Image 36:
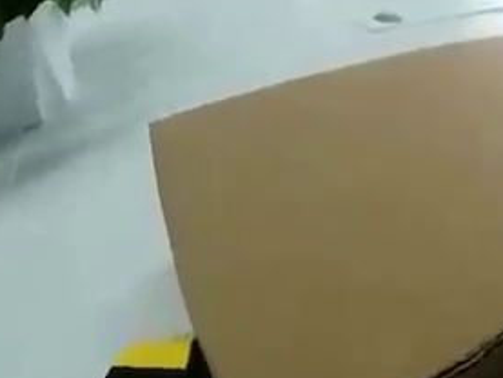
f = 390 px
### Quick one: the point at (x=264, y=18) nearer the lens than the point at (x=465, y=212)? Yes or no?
no

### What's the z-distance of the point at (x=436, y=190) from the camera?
Approximately 12.0 centimeters.

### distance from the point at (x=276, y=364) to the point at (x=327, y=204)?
I'd say 5.6 centimeters.

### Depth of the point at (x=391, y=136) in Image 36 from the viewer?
Close to 14.2 centimeters.

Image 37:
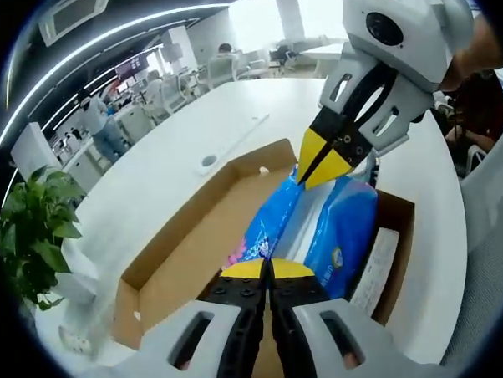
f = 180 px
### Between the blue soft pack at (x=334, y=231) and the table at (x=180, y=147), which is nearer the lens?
The blue soft pack, I think.

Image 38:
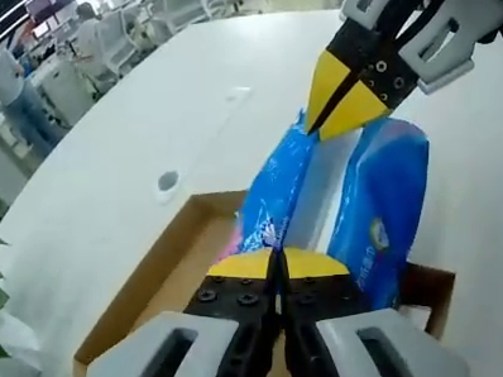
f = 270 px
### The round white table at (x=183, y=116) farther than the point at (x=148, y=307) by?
The round white table at (x=183, y=116) is farther by 24.2 centimeters.

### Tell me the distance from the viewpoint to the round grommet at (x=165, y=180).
44.8 centimeters.

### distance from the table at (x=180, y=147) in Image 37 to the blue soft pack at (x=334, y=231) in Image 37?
Roughly 53.2 centimeters.

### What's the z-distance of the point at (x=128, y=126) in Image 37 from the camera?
Approximately 218.9 centimeters.

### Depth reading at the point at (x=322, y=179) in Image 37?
I'd estimate 12.7 centimeters.

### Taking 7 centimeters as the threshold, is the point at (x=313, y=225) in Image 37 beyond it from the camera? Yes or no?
yes

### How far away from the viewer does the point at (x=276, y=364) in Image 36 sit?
I'd say 9.1 centimeters.

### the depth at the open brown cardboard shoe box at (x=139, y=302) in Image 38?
Its depth is about 30.1 centimeters.

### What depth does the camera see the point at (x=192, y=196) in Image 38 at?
Estimated at 34.4 centimeters.

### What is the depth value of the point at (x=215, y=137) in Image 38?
I'd say 47.3 centimeters.

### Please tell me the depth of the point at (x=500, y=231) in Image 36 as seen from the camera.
It's about 10.3 centimeters away.

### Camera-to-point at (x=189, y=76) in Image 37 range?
About 218.6 centimeters.

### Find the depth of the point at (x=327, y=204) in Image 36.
That's 12.5 centimeters.

